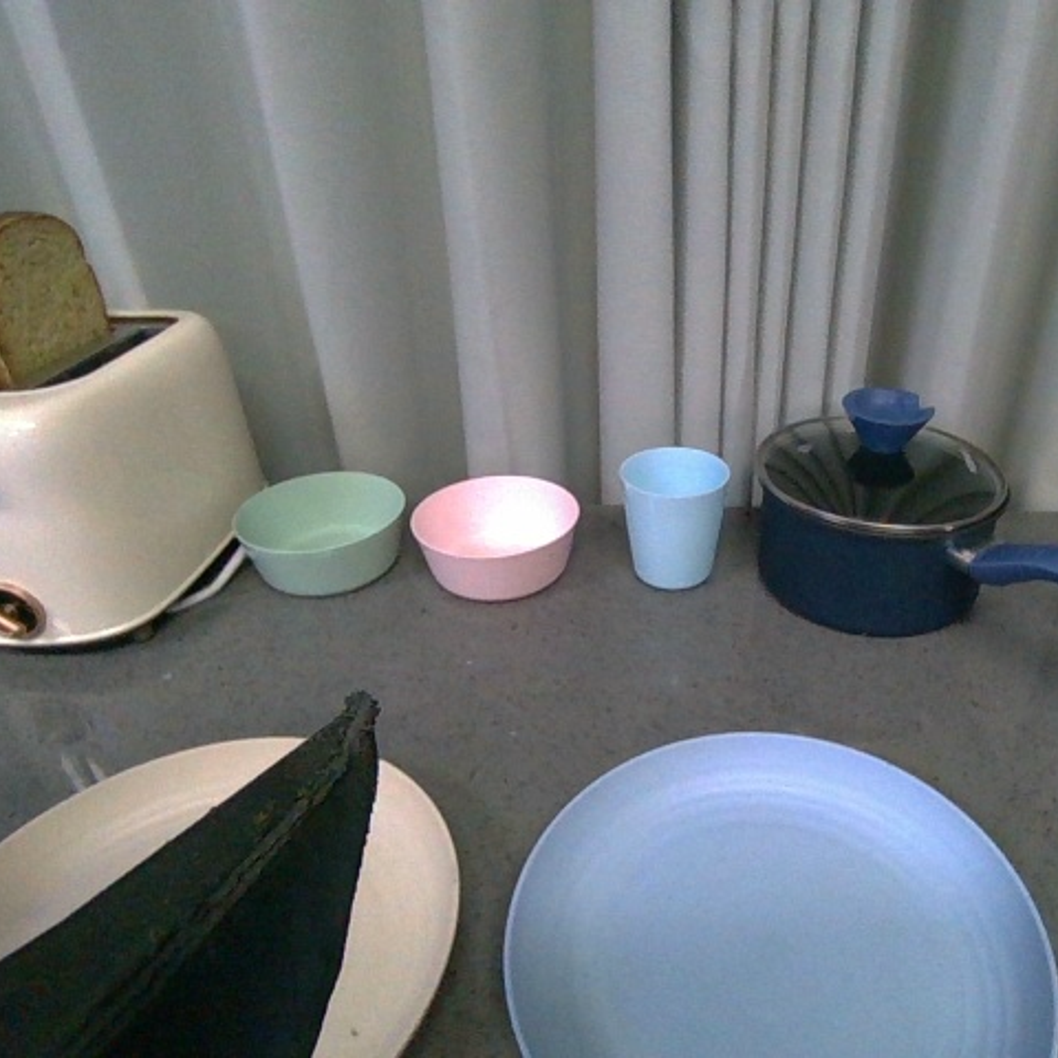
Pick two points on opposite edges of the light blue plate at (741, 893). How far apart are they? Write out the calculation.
Physical size ~ 22.1 cm
Edges: (514, 894), (1028, 894)
Apparent size = 1028 - 514 = 514 px
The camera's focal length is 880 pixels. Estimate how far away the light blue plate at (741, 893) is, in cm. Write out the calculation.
Distance = focal length * physical size / apparent size = 880 * 22.1 / 514 = 37.8 cm
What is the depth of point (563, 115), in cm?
59.6
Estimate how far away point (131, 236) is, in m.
0.615
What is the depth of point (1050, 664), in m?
0.550
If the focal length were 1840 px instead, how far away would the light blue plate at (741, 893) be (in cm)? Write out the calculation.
Distance = focal length * physical size / apparent size = 1840 * 22.1 / 514 = 79.1 cm
